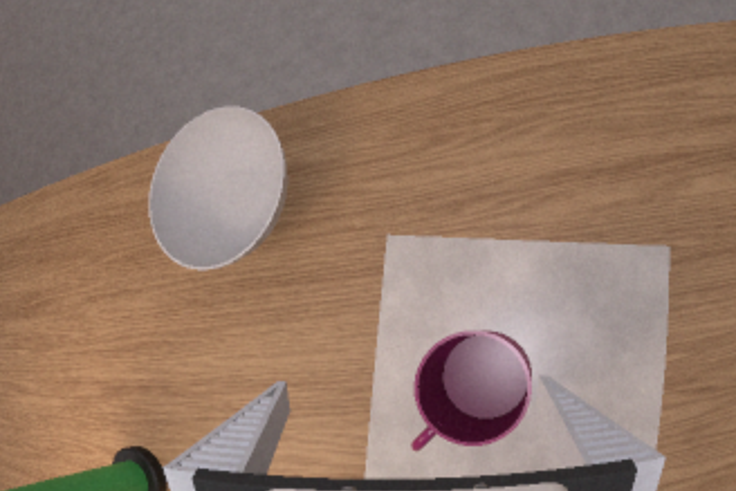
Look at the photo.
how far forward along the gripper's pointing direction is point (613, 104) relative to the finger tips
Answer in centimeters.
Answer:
33.1 centimeters.
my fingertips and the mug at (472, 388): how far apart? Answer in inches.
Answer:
11.6 inches.
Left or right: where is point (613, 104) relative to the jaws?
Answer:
Right.
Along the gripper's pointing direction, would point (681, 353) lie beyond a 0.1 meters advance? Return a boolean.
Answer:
True
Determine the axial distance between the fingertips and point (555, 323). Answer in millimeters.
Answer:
260 millimeters.
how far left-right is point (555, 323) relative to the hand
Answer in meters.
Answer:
Right: 0.139 meters.
